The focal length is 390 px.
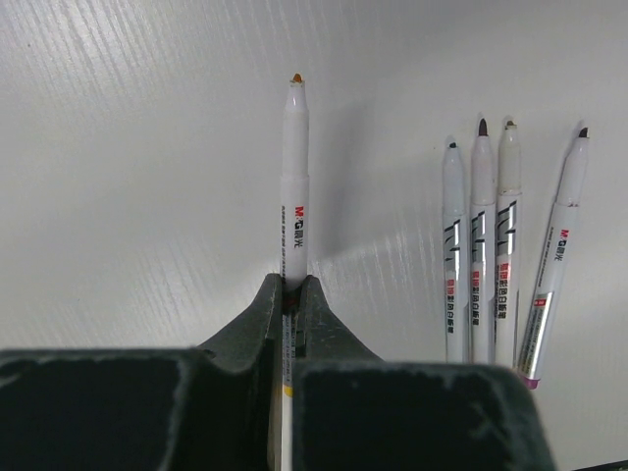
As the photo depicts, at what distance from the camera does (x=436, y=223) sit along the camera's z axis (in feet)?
0.57

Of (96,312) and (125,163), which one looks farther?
(96,312)

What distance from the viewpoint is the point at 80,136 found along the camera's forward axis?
0.15m

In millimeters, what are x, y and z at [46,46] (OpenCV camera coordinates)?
(-101, -73, 144)

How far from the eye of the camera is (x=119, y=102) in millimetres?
152

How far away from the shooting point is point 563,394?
0.21 meters

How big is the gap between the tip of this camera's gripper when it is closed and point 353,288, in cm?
3.9

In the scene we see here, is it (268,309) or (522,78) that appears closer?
(268,309)

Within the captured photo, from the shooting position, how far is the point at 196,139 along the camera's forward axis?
15.8 centimetres

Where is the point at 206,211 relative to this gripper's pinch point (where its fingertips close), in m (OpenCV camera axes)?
(-0.048, -0.030, 0.019)

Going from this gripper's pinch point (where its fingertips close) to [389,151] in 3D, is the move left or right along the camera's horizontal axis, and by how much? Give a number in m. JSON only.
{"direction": "right", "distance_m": 0.031}

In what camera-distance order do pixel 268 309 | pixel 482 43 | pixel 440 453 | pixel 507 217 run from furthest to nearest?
pixel 507 217
pixel 482 43
pixel 268 309
pixel 440 453

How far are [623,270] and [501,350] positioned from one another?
0.233ft

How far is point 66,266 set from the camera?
174 mm

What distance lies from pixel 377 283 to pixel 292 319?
3.62 inches

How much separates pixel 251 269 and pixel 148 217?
0.05 meters

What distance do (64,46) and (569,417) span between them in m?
0.31

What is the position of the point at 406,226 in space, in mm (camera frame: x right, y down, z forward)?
(42, -5, 174)

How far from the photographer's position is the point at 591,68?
155 mm

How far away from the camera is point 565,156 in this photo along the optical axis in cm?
16.7

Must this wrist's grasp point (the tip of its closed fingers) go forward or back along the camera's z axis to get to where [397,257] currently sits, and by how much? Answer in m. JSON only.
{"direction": "forward", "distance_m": 0.030}

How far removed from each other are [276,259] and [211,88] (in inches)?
3.03

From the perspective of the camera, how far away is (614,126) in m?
0.16

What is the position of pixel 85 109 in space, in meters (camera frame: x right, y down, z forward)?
(-0.091, -0.051, 0.152)

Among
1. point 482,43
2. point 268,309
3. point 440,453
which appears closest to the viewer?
point 440,453

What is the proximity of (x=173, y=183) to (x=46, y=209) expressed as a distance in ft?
0.19

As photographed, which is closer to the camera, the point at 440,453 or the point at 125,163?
the point at 440,453
